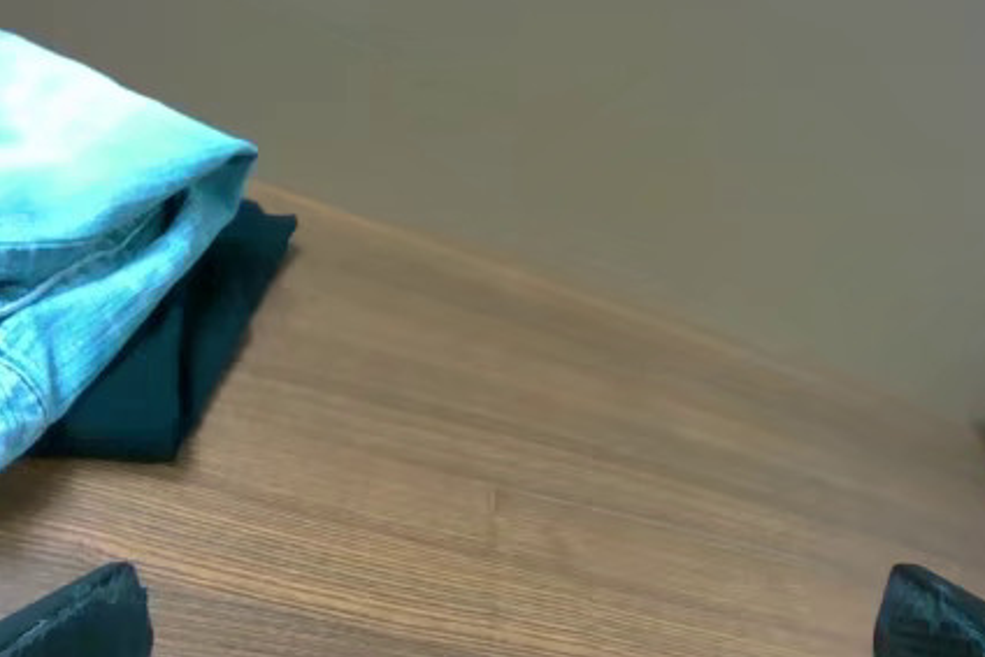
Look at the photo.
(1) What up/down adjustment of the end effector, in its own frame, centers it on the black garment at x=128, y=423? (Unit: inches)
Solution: The gripper should go 3.7 inches down.
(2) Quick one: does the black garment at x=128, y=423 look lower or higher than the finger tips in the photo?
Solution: The black garment at x=128, y=423 is higher in the photo.
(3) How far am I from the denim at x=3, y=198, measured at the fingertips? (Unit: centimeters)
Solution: It measures 32.0 centimeters.
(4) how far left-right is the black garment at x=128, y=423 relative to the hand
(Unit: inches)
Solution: Looks like 6.3 inches to the left.
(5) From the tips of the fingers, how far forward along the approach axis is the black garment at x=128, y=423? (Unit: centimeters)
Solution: The black garment at x=128, y=423 is 18.8 centimeters ahead.
